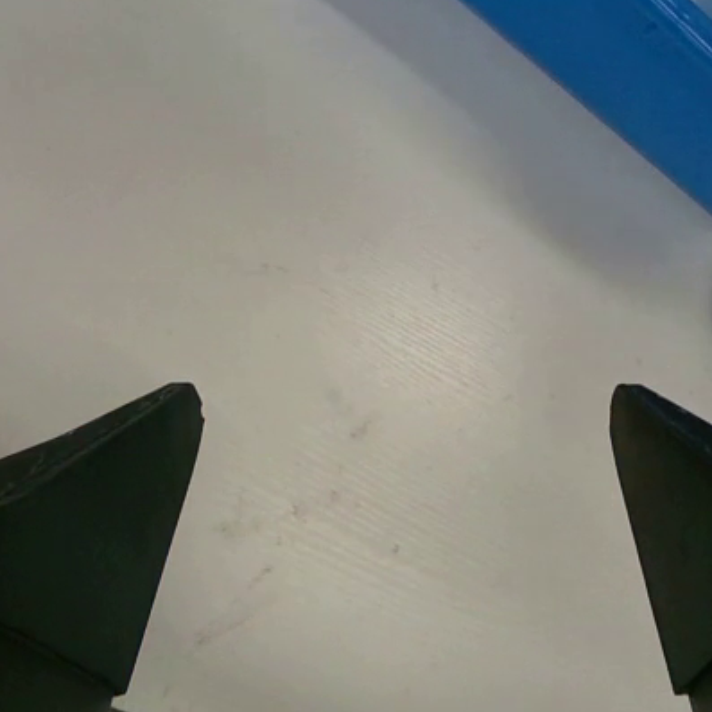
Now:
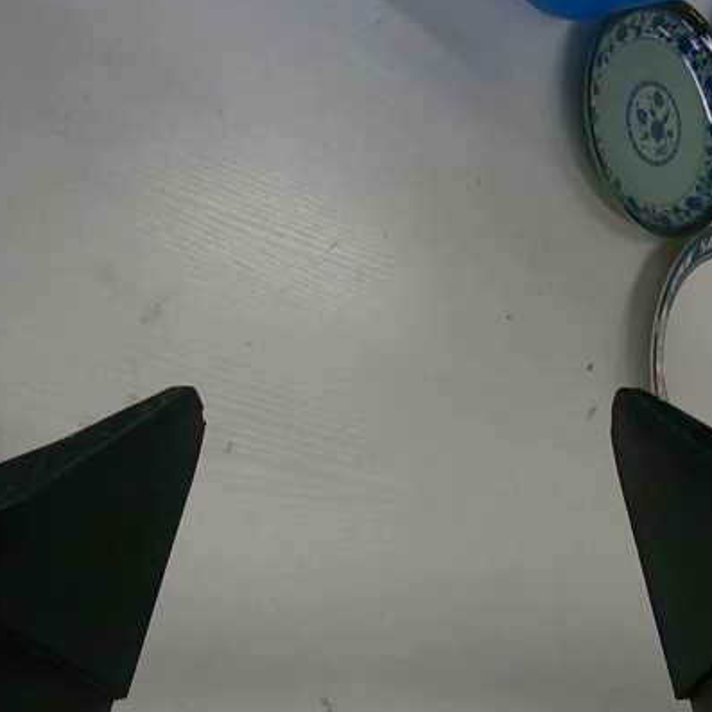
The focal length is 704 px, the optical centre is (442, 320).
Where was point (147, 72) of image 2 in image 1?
[390, 252]
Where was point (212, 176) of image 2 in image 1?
[422, 333]
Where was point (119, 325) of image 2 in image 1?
[335, 436]
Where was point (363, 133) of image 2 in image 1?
[544, 311]
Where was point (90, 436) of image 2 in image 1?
on the gripper
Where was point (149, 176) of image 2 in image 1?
[377, 328]
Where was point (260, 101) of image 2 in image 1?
[468, 279]
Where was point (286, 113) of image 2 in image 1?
[485, 290]
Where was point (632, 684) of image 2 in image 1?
out of view
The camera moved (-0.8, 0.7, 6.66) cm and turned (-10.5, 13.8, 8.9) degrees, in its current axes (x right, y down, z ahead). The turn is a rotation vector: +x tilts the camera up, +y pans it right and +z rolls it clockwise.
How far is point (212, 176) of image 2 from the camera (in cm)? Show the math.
In image 1: (422, 333)
Lens distortion: small
With the camera's turn undone = (422, 333) rotated by (10.5, -13.8, -8.9) degrees = (239, 218)
Shift in y = 218 − 176 = 42 px
Pixels from centre = 218 − 320 = -102 px
Depth = (focal length × move down − pixels from centre × move ahead) / shift = (704 × 0.7 − (-102) × 6.66) / 42 = (492.8 − (-679.32)) / 42 = 1172.12 / 42 = 27.9 cm
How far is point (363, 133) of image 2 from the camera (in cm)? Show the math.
In image 1: (544, 311)
Lens distortion: small
With the camera's turn undone = (544, 311) rotated by (10.5, -13.8, -8.9) degrees = (361, 178)
Shift in y = 178 − 133 = 45 px
Pixels from centre = 178 − 320 = -142 px
Depth = (focal length × move down − pixels from centre × move ahead) / shift = (704 × 0.7 − (-142) × 6.66) / 45 = (492.8 − (-945.72)) / 45 = 1438.52 / 45 = 32.0 cm
